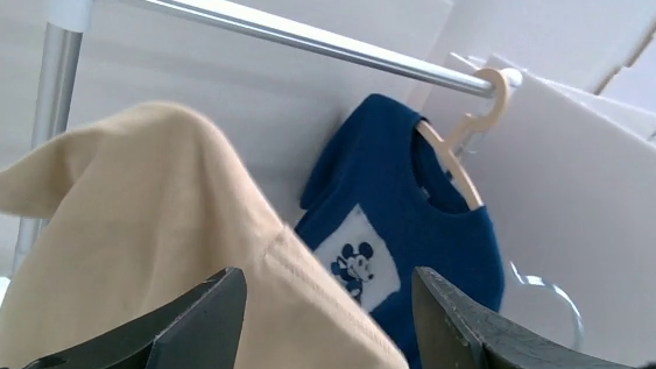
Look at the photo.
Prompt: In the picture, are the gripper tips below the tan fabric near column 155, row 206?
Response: Yes.

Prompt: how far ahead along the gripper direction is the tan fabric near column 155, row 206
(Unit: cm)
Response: About 5 cm along the axis.

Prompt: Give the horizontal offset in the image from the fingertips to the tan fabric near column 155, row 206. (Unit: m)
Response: 0.08 m to the left, roughly.

